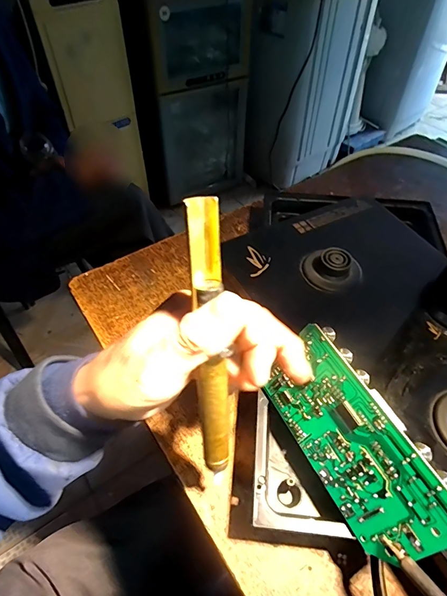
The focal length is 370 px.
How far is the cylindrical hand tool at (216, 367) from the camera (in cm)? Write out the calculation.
Opposite edges: (200, 196), (219, 470)
Real size parallel to the image plane ~ 16.1 cm
Size in the image = sqrt((219 - 200)**2 + (470 - 196)**2) = 275 px
Distance from the camera = focal length * real size / size in the image = 370 * 16.1 / 275 = 21.7 cm
